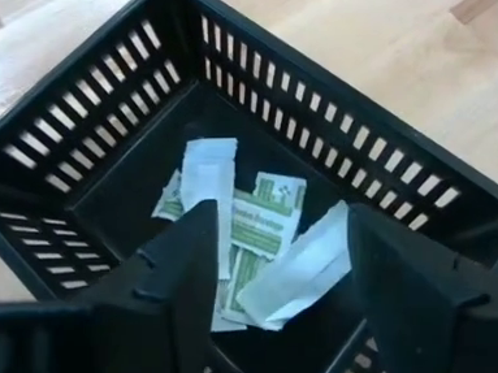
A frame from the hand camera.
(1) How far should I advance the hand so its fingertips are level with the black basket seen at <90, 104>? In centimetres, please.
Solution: Around 6.5cm forward.
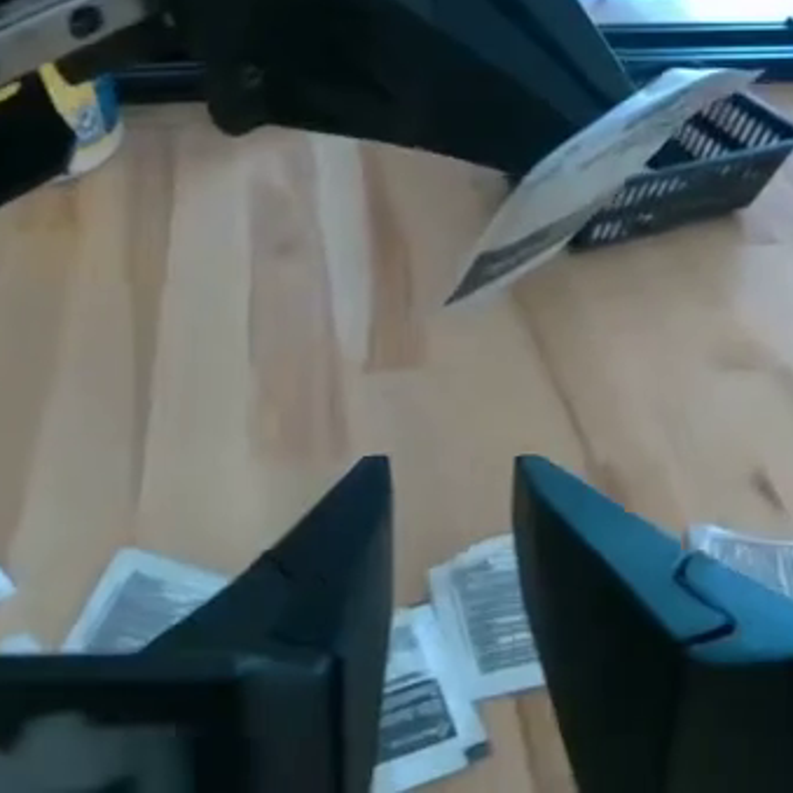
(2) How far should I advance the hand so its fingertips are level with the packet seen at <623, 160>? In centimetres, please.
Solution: Around 1.9cm forward.
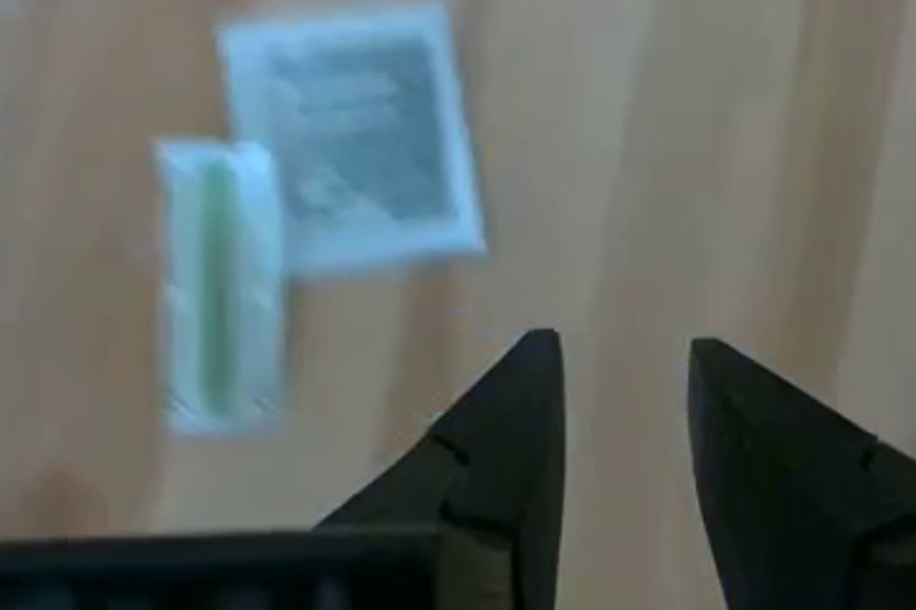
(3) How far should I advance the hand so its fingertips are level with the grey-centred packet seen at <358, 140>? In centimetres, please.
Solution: Around 8.2cm forward.
